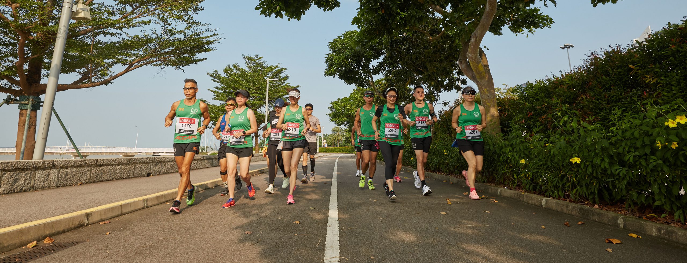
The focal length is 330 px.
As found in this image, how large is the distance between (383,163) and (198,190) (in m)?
15.5

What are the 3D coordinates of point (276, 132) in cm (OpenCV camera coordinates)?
(-140, 2, 698)

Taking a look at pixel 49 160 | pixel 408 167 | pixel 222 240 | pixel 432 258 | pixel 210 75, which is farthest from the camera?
pixel 210 75

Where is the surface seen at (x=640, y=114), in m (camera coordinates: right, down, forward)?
(3.17, -0.18, 3.56)

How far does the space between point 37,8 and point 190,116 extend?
35.1 ft

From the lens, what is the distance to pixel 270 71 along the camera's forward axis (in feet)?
133

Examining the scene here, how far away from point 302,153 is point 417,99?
2.62 meters

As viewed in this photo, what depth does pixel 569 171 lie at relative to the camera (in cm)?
457

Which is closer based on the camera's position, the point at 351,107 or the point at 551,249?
the point at 551,249

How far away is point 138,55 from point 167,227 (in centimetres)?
1527

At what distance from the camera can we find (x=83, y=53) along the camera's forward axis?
47.1ft

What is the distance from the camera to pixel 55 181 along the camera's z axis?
6785 mm

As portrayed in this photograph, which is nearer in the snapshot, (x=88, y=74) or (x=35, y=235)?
(x=35, y=235)

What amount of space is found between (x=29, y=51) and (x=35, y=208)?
13.2 meters

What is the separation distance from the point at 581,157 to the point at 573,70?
3512mm

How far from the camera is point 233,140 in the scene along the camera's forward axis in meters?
5.48

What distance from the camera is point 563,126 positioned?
5828 mm

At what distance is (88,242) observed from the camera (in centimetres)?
336

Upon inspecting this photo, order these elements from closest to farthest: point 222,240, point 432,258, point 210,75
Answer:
1. point 432,258
2. point 222,240
3. point 210,75

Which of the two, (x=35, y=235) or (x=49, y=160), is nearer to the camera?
(x=35, y=235)

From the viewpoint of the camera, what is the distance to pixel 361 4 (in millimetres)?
8930

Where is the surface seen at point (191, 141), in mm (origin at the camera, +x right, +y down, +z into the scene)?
(-2336, 155, 5141)

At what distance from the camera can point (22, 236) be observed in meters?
3.29
